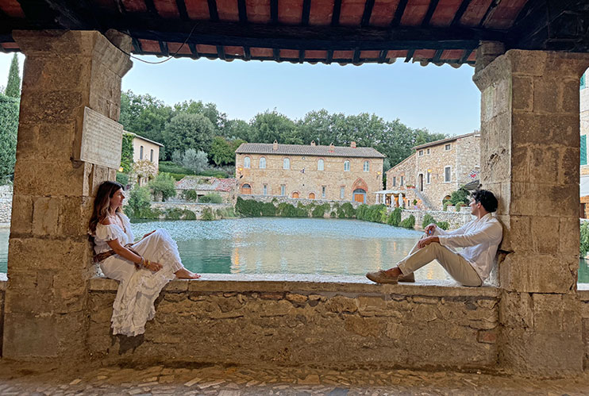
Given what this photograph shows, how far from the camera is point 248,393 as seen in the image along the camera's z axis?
79.6 inches

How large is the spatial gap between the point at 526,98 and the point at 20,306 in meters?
3.76

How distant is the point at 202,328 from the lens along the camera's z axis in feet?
7.95

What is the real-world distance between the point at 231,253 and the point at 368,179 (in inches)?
882

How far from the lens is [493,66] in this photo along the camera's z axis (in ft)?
8.11

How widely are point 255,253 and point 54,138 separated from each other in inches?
376

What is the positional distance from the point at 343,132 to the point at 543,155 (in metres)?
42.7

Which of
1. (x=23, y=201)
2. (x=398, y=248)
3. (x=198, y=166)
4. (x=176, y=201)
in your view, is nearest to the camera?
(x=23, y=201)

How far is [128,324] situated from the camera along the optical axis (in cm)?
229

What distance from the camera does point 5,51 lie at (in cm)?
274

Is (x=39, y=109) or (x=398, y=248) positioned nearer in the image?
(x=39, y=109)

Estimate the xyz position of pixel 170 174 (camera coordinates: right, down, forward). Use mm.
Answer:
(-9860, -1827, 26750)

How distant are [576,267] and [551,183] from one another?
60 centimetres

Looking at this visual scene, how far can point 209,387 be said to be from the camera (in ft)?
6.80

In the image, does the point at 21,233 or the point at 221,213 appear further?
the point at 221,213

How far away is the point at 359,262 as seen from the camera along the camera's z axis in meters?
10.8

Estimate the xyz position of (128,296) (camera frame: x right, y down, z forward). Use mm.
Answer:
(-1146, 678, 2322)

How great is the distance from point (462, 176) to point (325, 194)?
1262 centimetres

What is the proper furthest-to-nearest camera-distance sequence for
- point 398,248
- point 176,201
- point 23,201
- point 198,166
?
point 198,166, point 176,201, point 398,248, point 23,201

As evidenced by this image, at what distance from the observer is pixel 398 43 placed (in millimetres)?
2572

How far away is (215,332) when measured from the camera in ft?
7.95

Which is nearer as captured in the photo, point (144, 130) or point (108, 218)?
point (108, 218)

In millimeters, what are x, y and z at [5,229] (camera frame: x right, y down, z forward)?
(-11992, 1316, 13969)
